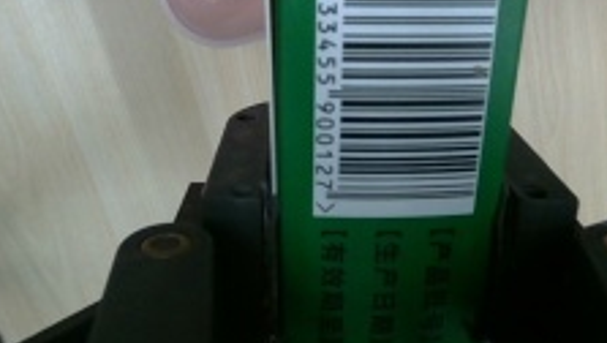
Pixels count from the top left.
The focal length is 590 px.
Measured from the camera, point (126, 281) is seven centimetres away.
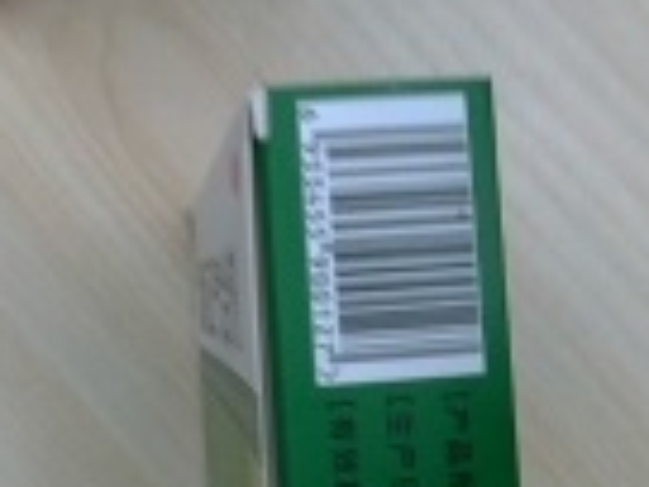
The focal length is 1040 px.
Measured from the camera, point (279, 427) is eleven centimetres away.
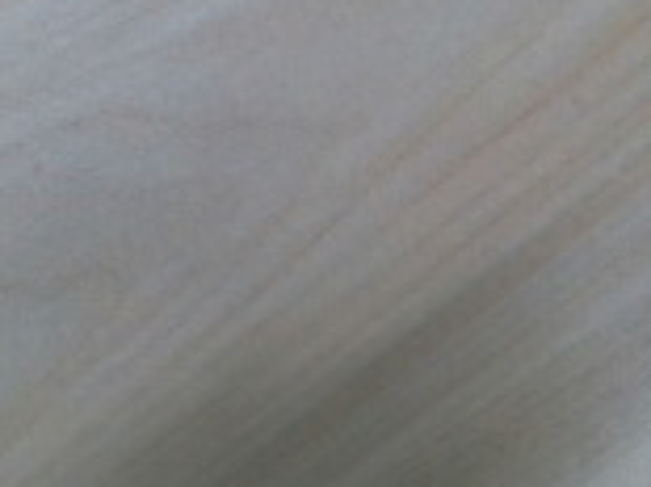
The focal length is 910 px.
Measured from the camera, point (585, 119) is fourteen centimetres away.
